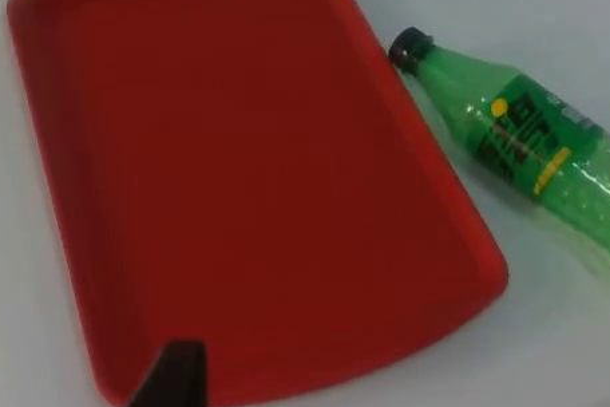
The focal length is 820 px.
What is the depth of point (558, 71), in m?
0.61
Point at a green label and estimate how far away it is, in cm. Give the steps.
Pixel: (531, 133)
Endpoints: (486, 107), (567, 163)
Apparent size = sqrt((567 - 486)^2 + (163 - 107)^2) = 98 px
Real size ≈ 5.9 cm
Distance = focal length * real size / apparent size = 820 * 5.9 / 98 = 49.4 cm
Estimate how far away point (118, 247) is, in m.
0.51
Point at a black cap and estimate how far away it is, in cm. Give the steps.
Pixel: (412, 46)
Endpoints: (397, 67), (421, 32)
Apparent size = sqrt((421 - 397)^2 + (67 - 32)^2) = 42 px
Real size ≈ 2.9 cm
Distance = focal length * real size / apparent size = 820 * 2.9 / 42 = 56.6 cm
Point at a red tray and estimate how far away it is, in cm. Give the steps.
Pixel: (260, 201)
Endpoints: (54, 202), (416, 112)
Apparent size = sqrt((416 - 54)^2 + (202 - 112)^2) = 373 px
Real size ≈ 25.3 cm
Distance = focal length * real size / apparent size = 820 * 25.3 / 373 = 55.6 cm
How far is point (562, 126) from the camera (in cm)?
50.5
